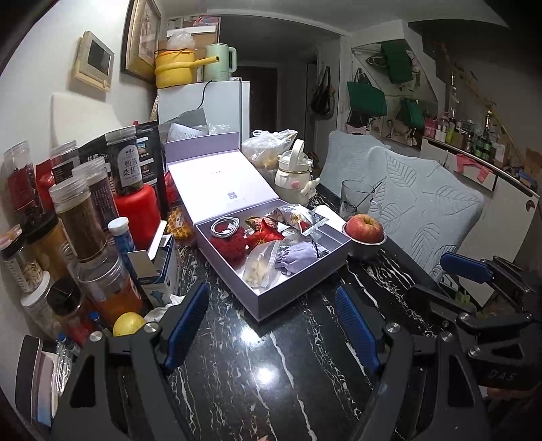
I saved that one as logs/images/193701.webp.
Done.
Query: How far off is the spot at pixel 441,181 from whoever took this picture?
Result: 17.5 inches
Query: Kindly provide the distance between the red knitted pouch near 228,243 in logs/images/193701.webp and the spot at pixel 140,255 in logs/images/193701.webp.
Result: 6.5 inches
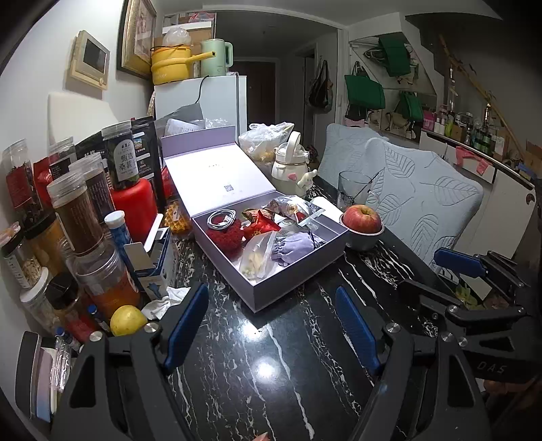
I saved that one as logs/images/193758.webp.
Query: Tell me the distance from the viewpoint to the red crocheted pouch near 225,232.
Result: 14.8 inches
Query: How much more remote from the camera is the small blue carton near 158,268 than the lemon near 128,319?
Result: 2.2 inches
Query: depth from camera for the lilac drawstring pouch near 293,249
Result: 13.6 inches
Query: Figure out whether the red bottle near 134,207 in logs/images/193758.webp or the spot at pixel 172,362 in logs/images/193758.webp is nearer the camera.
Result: the spot at pixel 172,362 in logs/images/193758.webp
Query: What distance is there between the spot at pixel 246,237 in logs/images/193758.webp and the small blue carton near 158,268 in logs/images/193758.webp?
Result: 7.0 inches
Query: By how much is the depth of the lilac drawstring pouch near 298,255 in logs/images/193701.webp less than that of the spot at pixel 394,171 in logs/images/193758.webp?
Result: 8.5 inches
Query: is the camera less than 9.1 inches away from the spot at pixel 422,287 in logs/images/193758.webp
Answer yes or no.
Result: yes
